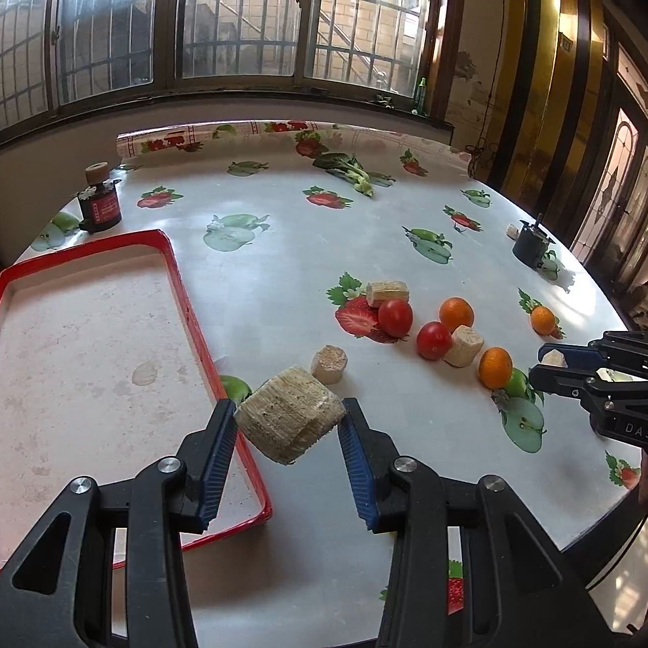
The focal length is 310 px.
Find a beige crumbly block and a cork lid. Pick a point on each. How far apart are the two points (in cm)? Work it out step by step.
Beige crumbly block: pixel (291, 410), depth ≈ 10.0 cm
Cork lid: pixel (97, 172), depth ≈ 30.9 cm
Gap across the image ≈ 33.8 cm
Depth gap = 30.9 - 10.0 = 20.9 cm
Total distance = √(gap across the image² + depth gap²) = √(33.8² + 20.9²) = 39.7 cm
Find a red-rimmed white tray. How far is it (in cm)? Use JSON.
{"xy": [97, 374], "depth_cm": 20.0}
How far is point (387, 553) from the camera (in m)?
0.138
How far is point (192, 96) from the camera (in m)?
1.015
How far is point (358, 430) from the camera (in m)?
0.098
